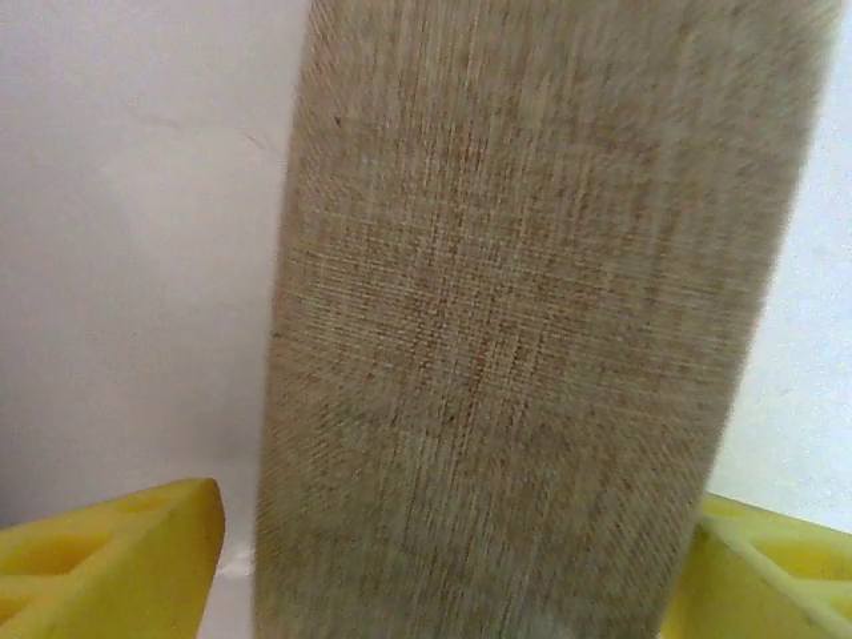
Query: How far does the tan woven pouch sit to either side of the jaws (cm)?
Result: 0.4 cm to the right
